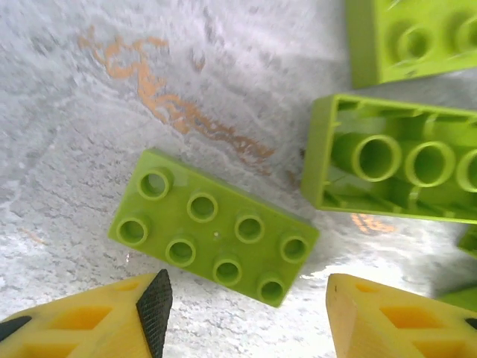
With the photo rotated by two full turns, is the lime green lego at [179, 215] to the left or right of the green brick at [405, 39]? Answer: Left
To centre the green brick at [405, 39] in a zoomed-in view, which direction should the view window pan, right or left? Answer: Right
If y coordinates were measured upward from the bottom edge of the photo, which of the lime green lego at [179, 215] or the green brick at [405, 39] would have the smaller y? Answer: The lime green lego
